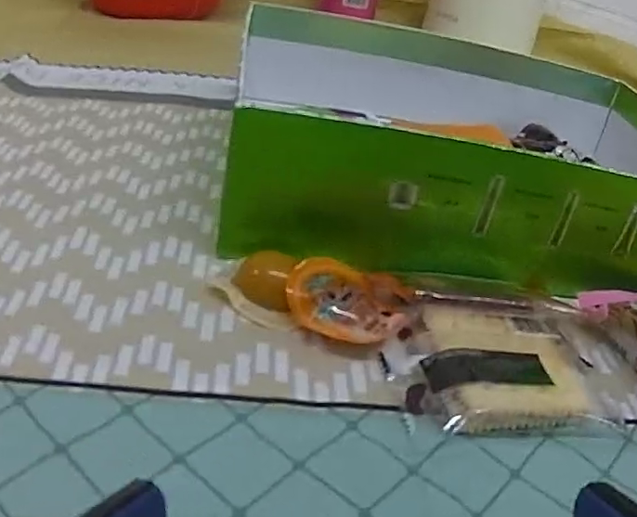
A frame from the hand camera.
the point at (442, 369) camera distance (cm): 23
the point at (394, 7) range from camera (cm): 80
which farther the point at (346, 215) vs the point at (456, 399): point at (346, 215)
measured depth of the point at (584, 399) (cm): 24
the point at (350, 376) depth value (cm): 24
